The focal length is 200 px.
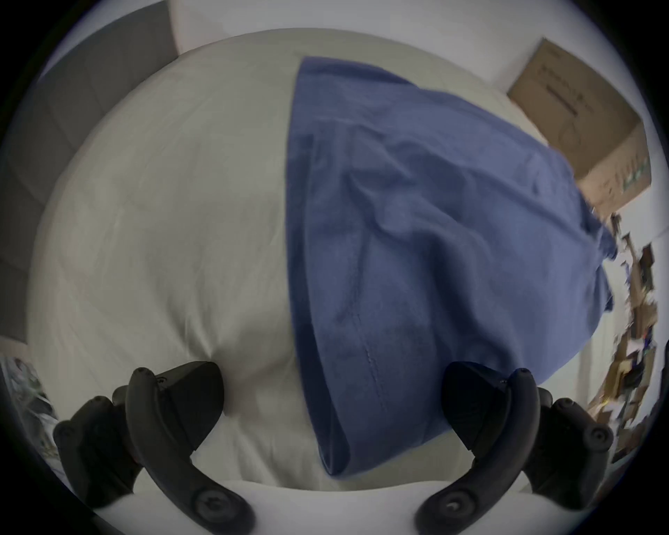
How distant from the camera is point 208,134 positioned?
0.370 ft

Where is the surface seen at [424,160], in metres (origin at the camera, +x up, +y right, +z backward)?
(0.081, 0.067, -0.124)

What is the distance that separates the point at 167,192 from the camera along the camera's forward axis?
97mm

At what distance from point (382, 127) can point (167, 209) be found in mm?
170

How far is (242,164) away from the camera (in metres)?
0.108

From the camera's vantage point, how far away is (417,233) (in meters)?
0.102

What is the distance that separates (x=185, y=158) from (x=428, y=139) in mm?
196

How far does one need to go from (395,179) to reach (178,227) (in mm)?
139

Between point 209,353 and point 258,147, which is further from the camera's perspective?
point 258,147

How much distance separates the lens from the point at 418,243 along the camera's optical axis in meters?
0.103

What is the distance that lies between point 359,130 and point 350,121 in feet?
0.048

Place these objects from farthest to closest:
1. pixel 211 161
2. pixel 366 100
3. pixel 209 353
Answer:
pixel 366 100, pixel 211 161, pixel 209 353

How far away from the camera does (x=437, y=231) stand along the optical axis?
0.100 metres

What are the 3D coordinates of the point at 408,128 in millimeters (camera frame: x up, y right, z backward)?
(122, 64, -136)

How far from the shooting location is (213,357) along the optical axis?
83mm

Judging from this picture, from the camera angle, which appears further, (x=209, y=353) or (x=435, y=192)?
(x=435, y=192)

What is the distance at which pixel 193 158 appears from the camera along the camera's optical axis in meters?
0.105

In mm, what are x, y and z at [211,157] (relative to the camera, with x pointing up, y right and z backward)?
(77, -86, -106)

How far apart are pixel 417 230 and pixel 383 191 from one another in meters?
0.031

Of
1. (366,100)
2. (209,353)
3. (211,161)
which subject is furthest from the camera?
(366,100)

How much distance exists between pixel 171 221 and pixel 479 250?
0.196m

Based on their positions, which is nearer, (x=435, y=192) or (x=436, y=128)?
(x=435, y=192)

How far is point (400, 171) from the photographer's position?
0.117 meters
